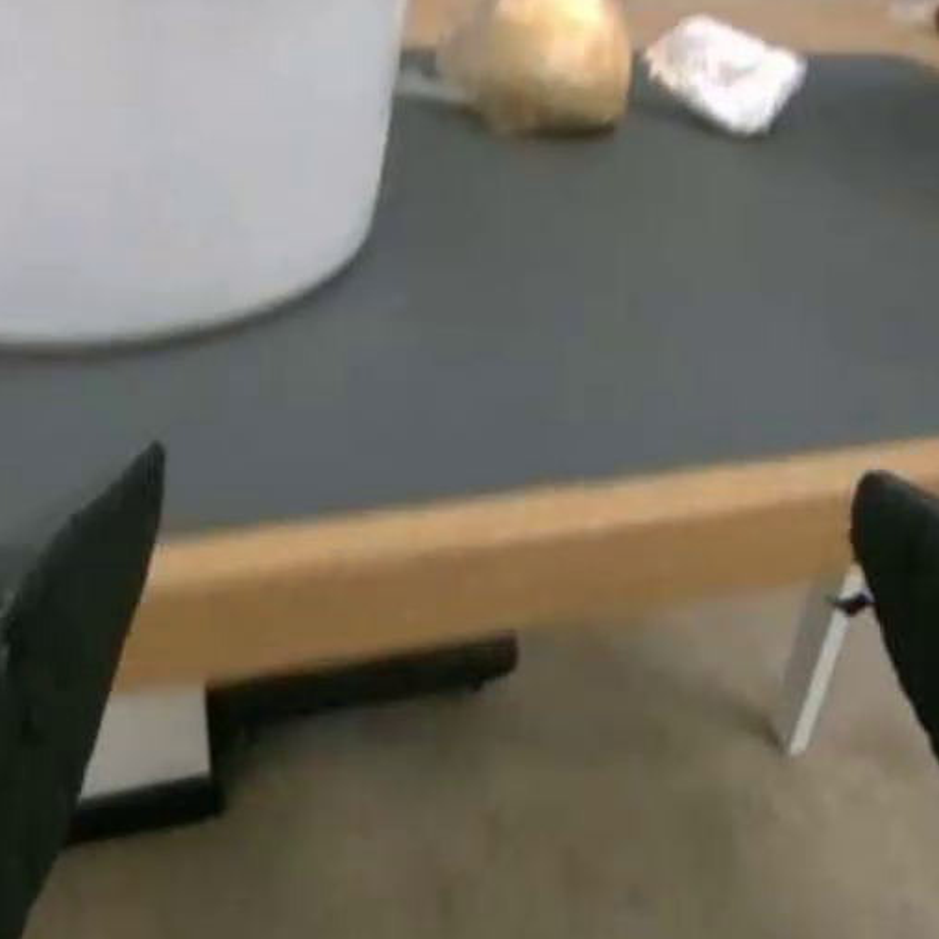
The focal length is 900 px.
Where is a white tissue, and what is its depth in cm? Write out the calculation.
Pixel: (723, 71)
Endpoints: (657, 40), (784, 104)
Span in pixels = sqrt((784 - 657)**2 + (104 - 40)**2) = 142 px
Physical span ~ 7.2 cm
Depth = focal length * physical span / span in pixels = 900 * 7.2 / 142 = 45.6 cm
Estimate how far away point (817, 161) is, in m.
0.447
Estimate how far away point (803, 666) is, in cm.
126.0
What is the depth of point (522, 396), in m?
0.258
